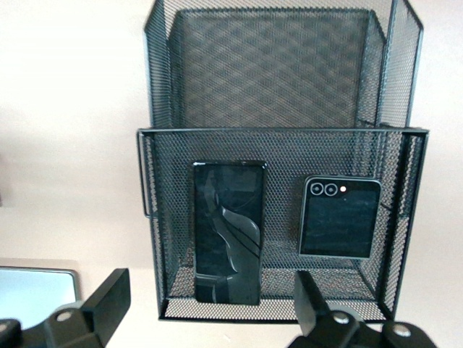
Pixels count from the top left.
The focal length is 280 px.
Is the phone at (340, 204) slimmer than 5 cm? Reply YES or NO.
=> NO
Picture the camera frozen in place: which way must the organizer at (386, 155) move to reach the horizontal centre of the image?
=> left
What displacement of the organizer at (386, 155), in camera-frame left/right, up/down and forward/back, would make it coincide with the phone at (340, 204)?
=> left by 6.1 cm, down by 4.9 cm, back by 2.8 cm
